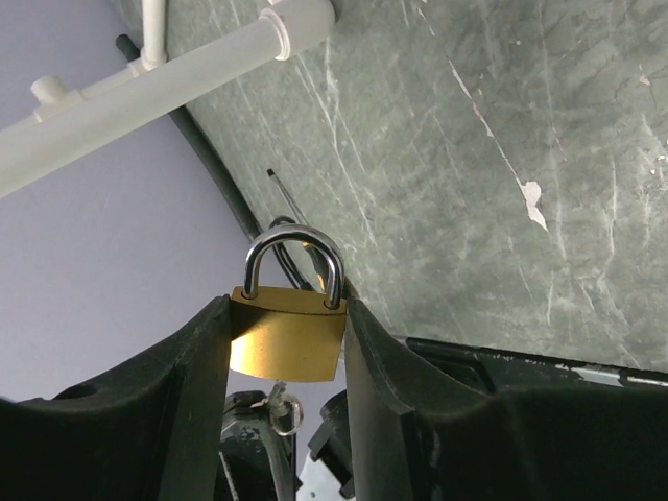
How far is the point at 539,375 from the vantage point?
0.37m

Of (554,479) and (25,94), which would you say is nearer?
(554,479)

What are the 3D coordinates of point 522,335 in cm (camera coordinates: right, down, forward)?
(14.3, 6.5, 35.5)

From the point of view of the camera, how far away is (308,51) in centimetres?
35.8

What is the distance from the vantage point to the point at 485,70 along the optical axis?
0.25m

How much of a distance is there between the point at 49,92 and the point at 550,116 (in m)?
0.59

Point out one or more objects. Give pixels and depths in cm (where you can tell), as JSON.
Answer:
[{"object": "key", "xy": [278, 400]}, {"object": "brass padlock", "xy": [287, 335], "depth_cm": 14.3}]

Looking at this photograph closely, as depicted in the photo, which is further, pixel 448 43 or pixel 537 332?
pixel 537 332

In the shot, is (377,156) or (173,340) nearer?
(173,340)

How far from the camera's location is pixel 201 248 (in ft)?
2.32

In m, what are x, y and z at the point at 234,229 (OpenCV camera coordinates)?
(-0.164, -0.035, 0.731)

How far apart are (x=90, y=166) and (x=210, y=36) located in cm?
31.3

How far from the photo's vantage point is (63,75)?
658 mm

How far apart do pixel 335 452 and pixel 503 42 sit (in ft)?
1.25

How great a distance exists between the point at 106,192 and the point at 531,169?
60.6cm

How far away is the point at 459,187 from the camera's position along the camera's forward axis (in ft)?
1.03

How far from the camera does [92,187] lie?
2.144 feet

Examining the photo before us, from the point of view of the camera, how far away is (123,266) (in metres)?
0.66
